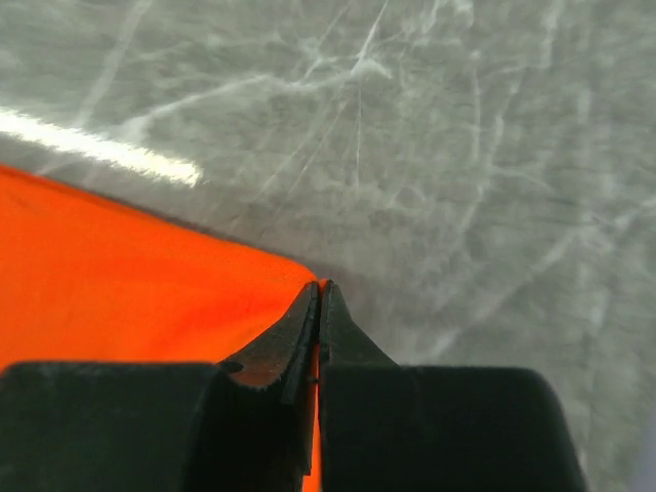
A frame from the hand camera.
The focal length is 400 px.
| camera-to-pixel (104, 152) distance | 224 millimeters |
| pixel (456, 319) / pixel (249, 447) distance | 223 millimeters |
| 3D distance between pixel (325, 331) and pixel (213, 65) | 191 millimeters |
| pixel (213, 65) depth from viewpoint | 228 millimeters |
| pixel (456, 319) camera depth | 253 millimeters |
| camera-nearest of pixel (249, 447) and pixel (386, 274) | pixel (249, 447) |
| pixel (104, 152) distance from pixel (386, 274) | 177 millimeters |
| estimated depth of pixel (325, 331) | 98 millimeters |
